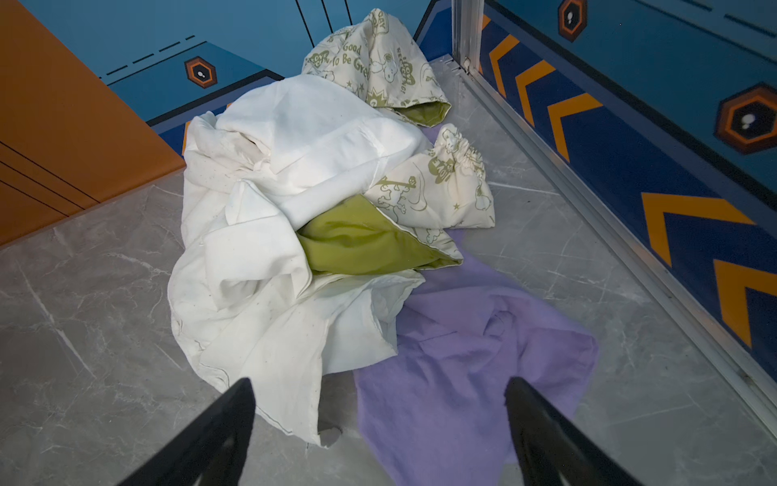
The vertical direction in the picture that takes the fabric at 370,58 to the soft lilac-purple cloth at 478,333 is down.
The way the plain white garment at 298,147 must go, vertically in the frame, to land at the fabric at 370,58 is up.
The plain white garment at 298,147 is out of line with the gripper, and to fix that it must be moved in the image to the right.
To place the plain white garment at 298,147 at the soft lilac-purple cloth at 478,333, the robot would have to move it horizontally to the right in the image.
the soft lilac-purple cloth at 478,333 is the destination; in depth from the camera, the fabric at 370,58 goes closer
